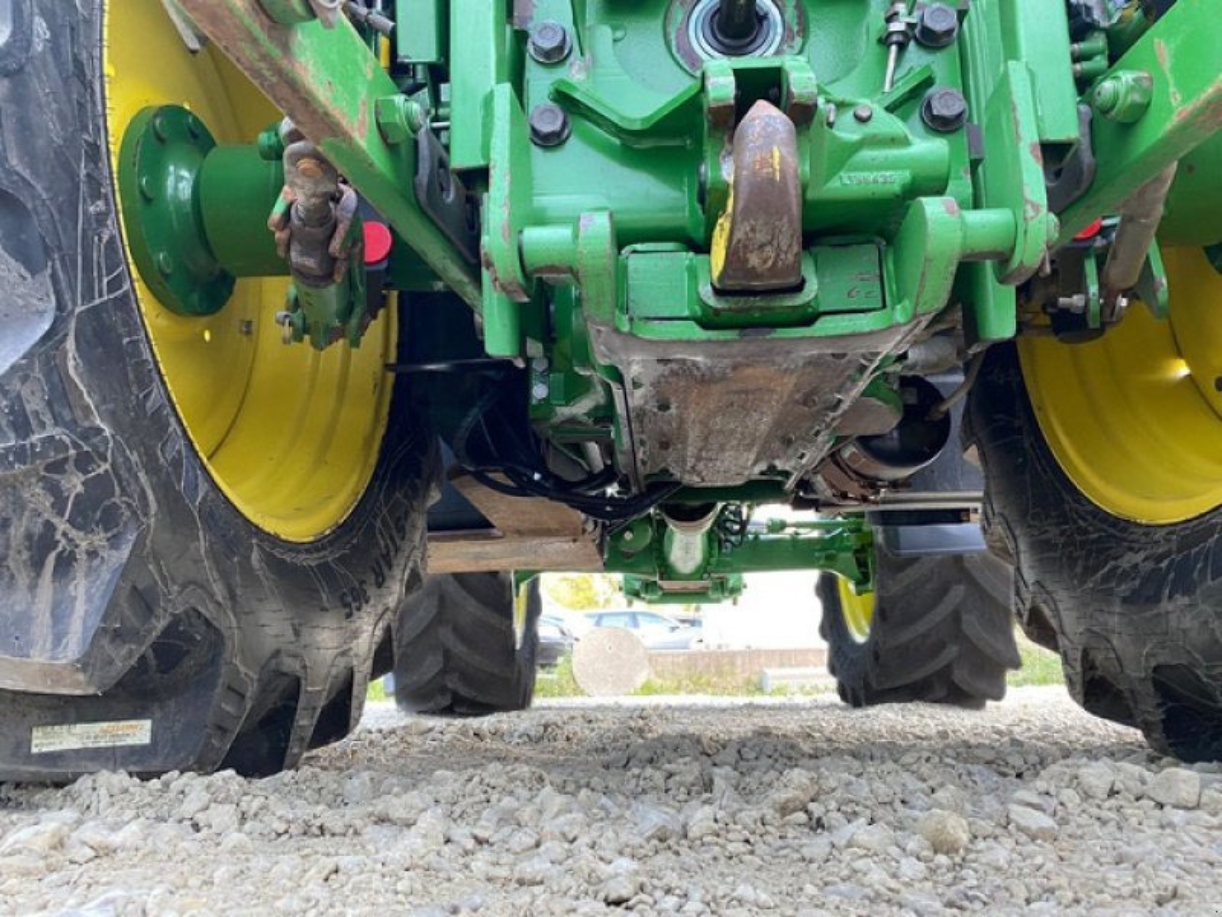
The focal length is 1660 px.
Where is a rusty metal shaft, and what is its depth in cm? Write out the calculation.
Position in the image: (761, 208)
Opposite edges: (753, 292), (772, 104)
Apparent size = √((772 - 753)² + (292 - 104)²) = 189 px
Physical size ≈ 22.7 cm
Distance from the camera = focal length × physical size / apparent size = 1660 × 22.7 / 189 = 199.4 cm
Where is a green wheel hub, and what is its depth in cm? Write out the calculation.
Position in the image: (171, 211)
Opposite edges: (153, 109), (190, 315)
Apparent size = √((190 - 153)² + (315 - 109)²) = 209 px
Physical size ≈ 29.6 cm
Distance from the camera = focal length × physical size / apparent size = 1660 × 29.6 / 209 = 235.1 cm
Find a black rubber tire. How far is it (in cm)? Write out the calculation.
Position in the image: (926, 631)
Opposite edges: (828, 651), (1011, 616)
Apparent size = √((1011 - 828)² + (651 - 616)²) = 186 px
Physical size ≈ 49.2 cm
Distance from the camera = focal length × physical size / apparent size = 1660 × 49.2 / 186 = 439.1 cm
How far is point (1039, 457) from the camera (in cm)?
276.8
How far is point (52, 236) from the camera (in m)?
2.15
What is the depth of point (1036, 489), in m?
2.76
